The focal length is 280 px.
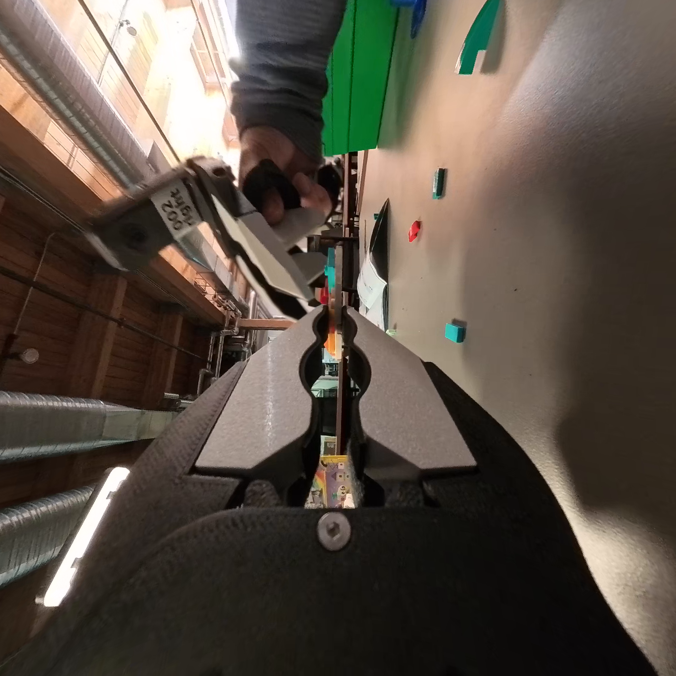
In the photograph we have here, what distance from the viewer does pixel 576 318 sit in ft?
0.25

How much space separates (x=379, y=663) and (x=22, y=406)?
2.87 m

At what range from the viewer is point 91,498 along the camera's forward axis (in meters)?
0.53

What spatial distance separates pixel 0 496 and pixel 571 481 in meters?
3.83

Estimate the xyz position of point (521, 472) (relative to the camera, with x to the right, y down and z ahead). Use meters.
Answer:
(0.041, 0.030, 0.064)

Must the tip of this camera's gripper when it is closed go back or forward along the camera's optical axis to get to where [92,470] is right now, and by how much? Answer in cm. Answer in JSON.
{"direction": "forward", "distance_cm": 282.2}

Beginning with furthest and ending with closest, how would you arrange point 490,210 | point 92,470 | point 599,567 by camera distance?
point 92,470 → point 490,210 → point 599,567

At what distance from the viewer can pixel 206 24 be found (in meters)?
4.52

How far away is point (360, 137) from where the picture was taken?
469 millimetres

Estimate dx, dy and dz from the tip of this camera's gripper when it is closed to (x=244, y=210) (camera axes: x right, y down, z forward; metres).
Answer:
(-0.056, -0.061, 0.018)

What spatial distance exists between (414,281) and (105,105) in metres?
3.25

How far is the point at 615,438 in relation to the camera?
0.212 feet

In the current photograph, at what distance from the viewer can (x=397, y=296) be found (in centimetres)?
29.9

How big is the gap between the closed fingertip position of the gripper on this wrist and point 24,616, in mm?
3902

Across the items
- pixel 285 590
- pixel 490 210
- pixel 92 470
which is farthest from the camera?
pixel 92 470

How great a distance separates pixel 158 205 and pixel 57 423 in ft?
9.42

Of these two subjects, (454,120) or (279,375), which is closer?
(279,375)

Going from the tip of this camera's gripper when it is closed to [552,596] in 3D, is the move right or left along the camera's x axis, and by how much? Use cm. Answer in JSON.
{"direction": "right", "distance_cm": 3.2}

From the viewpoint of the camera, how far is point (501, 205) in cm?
11.2

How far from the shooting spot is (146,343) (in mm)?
4017

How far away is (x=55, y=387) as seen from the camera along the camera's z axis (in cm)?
275.6

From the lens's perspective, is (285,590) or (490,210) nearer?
(285,590)

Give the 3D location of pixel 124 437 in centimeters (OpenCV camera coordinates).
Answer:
(-212.6, 98.9, 282.0)

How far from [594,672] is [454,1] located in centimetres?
27.4

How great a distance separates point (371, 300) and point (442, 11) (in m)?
0.32

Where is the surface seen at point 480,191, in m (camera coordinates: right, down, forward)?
(0.065, -0.067, 0.130)

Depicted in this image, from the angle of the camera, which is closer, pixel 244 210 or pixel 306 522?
pixel 306 522
